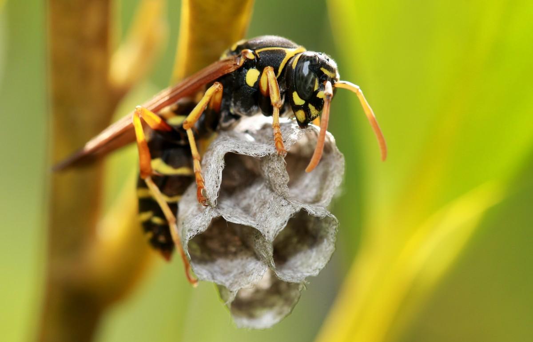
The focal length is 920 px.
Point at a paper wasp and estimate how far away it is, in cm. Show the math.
Location: (218, 107)
Edge pixels: (58, 169), (332, 59)
Span in the image = √((332 − 58)² + (169 − 59)²) = 295 px
Real span ≈ 1.8 cm
Depth = focal length × real span ÷ span in the image = 920 × 1.8 ÷ 295 = 5.6 cm
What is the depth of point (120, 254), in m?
0.061
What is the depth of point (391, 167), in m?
0.061
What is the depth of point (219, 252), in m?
0.056
